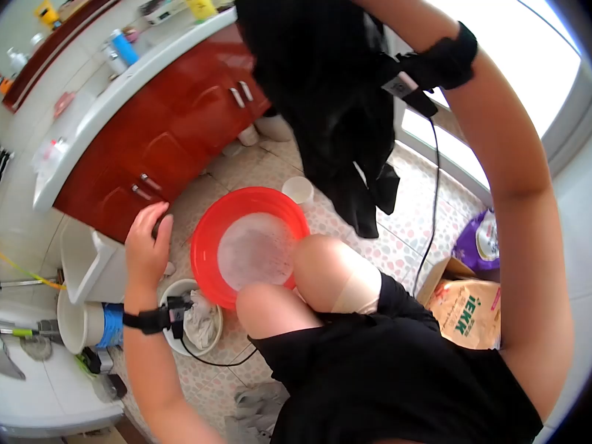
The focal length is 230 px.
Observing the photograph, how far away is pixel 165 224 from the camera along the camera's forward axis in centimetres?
30.6

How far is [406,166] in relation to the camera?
39.56 inches

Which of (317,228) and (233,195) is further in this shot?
(317,228)

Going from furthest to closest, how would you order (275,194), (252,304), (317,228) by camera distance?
1. (317,228)
2. (275,194)
3. (252,304)

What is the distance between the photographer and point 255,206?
86.2 centimetres

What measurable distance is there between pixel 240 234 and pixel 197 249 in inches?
8.14

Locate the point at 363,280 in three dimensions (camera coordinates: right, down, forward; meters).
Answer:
(0.147, 0.125, 0.465)

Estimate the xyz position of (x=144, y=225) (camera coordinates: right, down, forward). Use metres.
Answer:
(-0.227, 0.006, 0.287)

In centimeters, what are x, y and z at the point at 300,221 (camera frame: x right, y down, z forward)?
(1.6, -0.1, 83.6)

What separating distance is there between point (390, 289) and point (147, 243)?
18.85 inches

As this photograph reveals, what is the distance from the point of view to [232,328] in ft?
2.837

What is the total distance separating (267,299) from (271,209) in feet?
1.413

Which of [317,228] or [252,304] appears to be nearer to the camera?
[252,304]

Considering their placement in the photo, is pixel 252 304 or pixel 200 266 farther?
pixel 200 266

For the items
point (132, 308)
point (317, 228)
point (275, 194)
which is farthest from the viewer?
point (317, 228)

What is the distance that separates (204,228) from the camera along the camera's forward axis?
903 millimetres

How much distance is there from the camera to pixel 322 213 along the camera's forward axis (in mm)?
1012

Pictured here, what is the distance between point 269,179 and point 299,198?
26.4 centimetres

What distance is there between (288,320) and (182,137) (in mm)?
696

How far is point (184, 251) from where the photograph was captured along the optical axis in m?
1.074

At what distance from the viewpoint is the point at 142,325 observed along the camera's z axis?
0.248 m

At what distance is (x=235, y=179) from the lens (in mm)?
1181

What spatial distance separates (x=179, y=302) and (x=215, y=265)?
2.002ft
